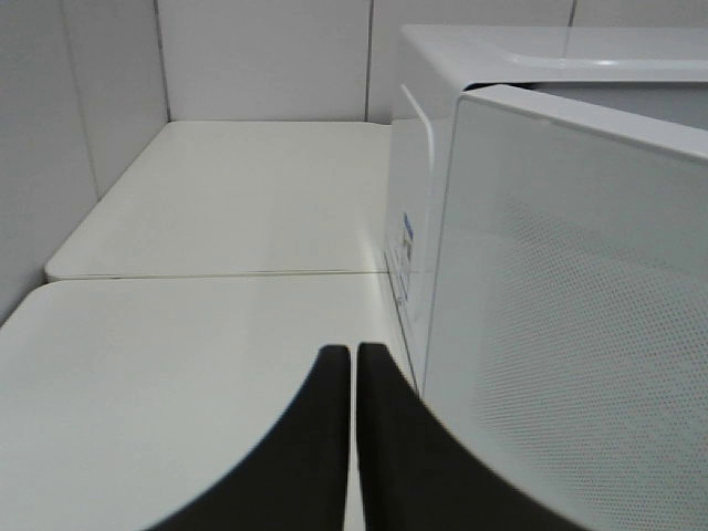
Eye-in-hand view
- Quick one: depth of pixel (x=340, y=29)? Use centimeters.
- 92.0 cm
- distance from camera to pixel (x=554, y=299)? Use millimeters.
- 235 mm
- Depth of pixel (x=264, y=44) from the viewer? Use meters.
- 0.948 m
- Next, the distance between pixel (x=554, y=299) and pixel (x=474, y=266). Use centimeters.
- 4.8 cm
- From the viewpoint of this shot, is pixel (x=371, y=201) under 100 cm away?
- yes
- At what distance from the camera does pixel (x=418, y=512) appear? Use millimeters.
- 61 mm
